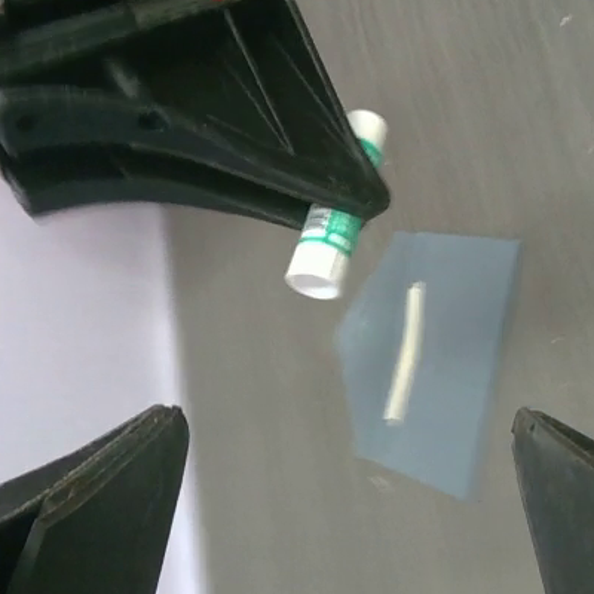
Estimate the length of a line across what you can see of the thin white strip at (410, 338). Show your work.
Actual size ≈ 12.9 cm
Endpoints: (394, 423), (421, 283)
Size in pixels = √((421 - 394)² + (423 - 283)²) = 143 px
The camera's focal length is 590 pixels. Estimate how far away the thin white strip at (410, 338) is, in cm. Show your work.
Distance = focal length × actual size / size in pixels = 590 × 12.9 / 143 = 53.2 cm
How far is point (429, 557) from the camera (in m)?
0.498
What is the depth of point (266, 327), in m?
0.667
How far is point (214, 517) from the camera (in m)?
0.717
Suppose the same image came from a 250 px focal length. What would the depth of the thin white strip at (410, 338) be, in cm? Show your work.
Distance = focal length × actual size / size in pixels = 250 × 12.9 / 143 = 22.6 cm
